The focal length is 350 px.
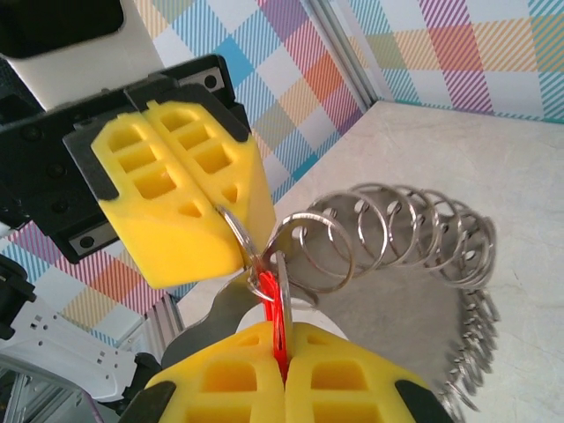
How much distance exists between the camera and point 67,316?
30.73 inches

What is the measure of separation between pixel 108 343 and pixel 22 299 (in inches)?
20.19

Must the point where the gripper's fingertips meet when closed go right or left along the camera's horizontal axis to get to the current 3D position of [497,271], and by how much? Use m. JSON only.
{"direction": "right", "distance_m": 0.284}

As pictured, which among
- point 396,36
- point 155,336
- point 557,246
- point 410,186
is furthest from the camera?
point 155,336

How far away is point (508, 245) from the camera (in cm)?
45.8

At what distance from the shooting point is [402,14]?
63.1cm

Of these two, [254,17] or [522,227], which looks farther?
[254,17]

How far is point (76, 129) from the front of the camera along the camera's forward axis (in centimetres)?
12.3

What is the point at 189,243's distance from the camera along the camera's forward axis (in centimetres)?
9.0

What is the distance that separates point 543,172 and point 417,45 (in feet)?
1.09

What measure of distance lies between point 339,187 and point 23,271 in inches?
22.17

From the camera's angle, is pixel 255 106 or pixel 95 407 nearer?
pixel 95 407

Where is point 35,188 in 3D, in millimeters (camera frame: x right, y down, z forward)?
(-89, -9, 126)

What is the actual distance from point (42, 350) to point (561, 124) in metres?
0.80

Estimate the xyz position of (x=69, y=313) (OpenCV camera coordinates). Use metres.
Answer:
(-0.473, 0.228, 0.779)

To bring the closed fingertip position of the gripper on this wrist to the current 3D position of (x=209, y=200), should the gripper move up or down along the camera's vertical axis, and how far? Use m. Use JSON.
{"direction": "up", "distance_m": 0.038}

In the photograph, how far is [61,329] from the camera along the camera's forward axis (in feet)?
1.45

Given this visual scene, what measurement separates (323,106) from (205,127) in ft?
2.69

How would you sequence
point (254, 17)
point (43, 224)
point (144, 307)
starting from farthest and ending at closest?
point (144, 307), point (254, 17), point (43, 224)

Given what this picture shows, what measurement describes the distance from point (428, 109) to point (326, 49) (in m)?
0.28

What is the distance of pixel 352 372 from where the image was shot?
0.07 m

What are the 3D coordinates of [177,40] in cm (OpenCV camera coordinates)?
(-20.0, -34.2, 68.5)

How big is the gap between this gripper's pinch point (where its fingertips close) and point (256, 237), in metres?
0.03

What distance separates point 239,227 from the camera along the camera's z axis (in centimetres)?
8.8

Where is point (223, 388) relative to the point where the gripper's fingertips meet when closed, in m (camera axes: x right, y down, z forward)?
(-0.013, 0.002, -0.021)

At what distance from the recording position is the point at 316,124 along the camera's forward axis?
89.3 centimetres

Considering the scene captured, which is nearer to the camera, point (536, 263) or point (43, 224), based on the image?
point (43, 224)
